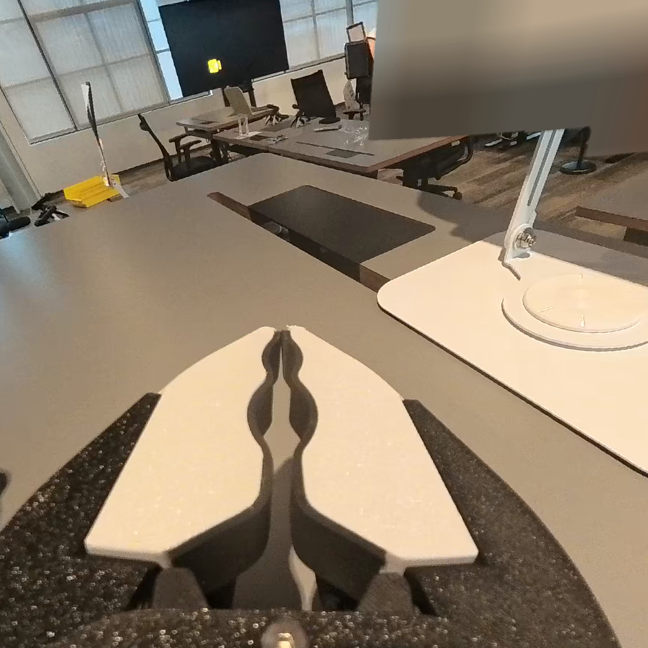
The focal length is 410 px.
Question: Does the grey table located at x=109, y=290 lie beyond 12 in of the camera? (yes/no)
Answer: Yes.

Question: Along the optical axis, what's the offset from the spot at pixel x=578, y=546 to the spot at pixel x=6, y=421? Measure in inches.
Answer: ~4 in.

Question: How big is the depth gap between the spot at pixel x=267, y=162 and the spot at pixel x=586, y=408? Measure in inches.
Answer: ~21 in.

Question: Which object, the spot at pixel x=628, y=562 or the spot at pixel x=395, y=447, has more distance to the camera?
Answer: The spot at pixel x=628, y=562.

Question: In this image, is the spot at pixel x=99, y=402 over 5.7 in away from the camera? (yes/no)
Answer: Yes.

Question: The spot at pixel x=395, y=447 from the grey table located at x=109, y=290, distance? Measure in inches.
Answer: ~16 in.

